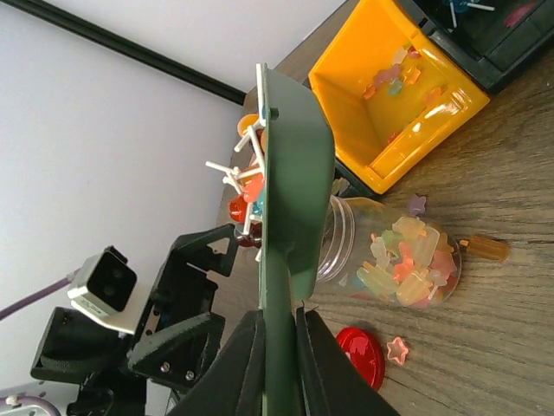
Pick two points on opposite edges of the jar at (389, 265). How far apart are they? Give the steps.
Physical size ≈ 6.8 cm
Opposite edges: (383, 300), (399, 211)
Size in the image = √((399 − 383)² + (300 − 211)²) = 90 px
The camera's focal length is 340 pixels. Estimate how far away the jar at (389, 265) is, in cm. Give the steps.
Distance = focal length × physical size / size in the image = 340 × 6.8 / 90 = 25.7 cm
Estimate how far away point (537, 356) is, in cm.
20.8
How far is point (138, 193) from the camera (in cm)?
80.9
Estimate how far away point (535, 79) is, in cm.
25.3
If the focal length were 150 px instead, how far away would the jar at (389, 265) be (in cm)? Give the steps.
Distance = focal length × physical size / size in the image = 150 × 6.8 / 90 = 11.3 cm
